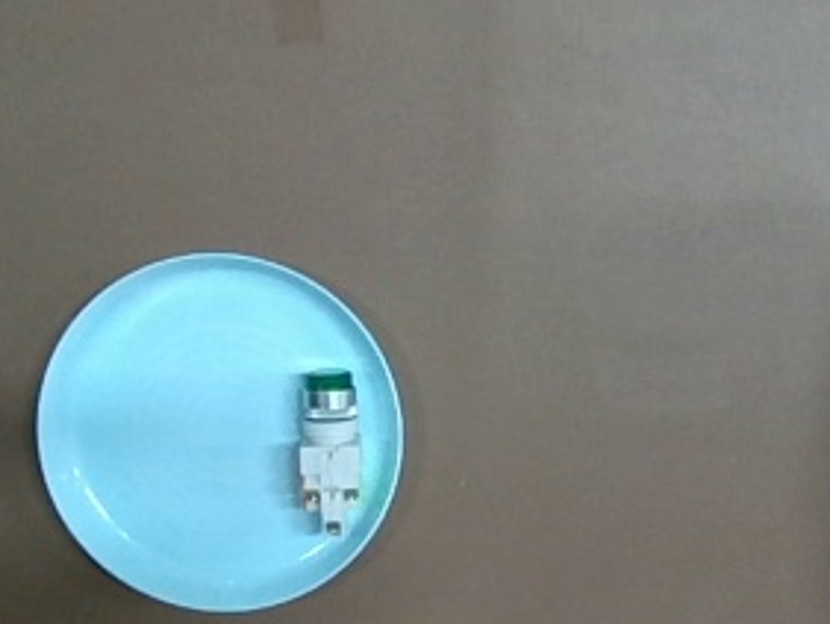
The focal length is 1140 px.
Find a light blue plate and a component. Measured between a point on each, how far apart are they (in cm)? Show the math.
Light blue plate: pixel (172, 375), depth ≈ 58.6 cm
Component: pixel (331, 404), depth ≈ 56.3 cm
Offset in the image plane ≈ 8.5 cm
Depth offset = 58.6 - 56.3 = 2.3 cm
Straight-line distance = √(offset in the image plane² + depth offset²) = √(8.5² + 2.3²) = 8.8 cm
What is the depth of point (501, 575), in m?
0.607
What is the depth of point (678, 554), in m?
0.607
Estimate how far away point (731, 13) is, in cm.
56.8
